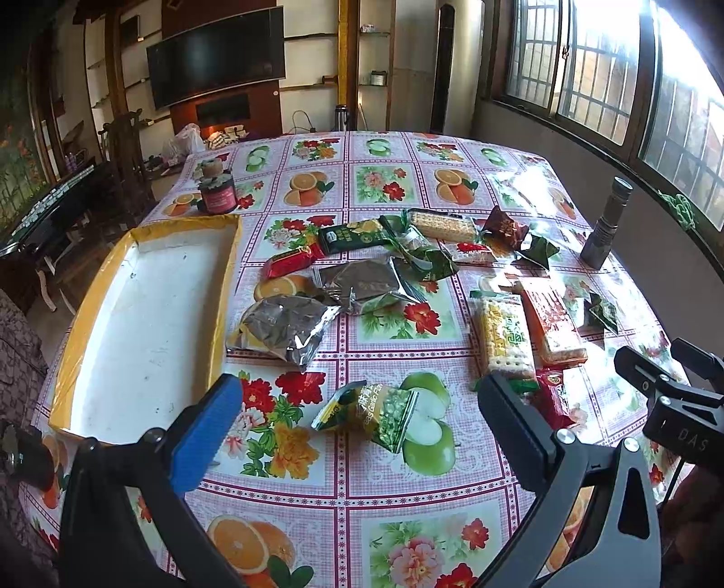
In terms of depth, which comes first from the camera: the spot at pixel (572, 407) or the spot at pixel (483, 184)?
spot at pixel (572, 407)
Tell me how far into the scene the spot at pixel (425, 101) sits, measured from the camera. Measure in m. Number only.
1.767
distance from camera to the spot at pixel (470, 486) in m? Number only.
0.152
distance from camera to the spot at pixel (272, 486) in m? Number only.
0.153
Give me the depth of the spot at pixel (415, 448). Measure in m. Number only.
0.176
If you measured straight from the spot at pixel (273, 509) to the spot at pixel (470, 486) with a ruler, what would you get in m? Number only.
0.136
